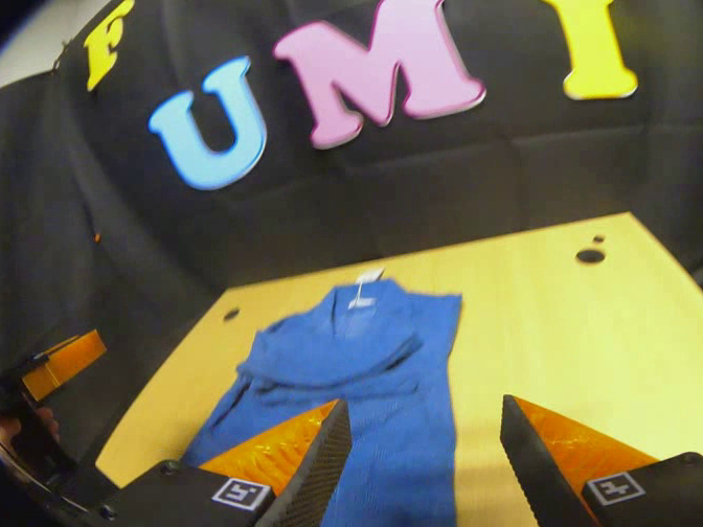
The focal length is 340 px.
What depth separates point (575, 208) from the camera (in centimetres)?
57.4

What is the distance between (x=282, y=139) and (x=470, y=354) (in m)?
0.601

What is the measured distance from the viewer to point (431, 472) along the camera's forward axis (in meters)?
0.268

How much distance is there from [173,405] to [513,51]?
0.982 meters

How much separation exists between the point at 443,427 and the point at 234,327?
581 mm

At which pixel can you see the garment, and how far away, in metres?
(371,407), 0.378 metres

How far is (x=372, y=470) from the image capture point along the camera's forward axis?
296mm

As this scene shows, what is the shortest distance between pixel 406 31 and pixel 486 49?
5.90 inches

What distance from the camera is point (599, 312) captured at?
356 mm

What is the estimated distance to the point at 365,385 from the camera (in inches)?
15.72

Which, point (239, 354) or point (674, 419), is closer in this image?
point (674, 419)

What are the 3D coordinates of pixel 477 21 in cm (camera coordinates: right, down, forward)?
(19.1, -49.5, 41.2)

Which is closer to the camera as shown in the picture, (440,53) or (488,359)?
(488,359)

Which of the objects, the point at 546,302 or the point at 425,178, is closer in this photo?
the point at 546,302

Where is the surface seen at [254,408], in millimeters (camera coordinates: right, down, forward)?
(-157, 243, 449)

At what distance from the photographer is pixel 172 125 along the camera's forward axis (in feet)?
2.313

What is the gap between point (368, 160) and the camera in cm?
64.7

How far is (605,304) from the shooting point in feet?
1.190
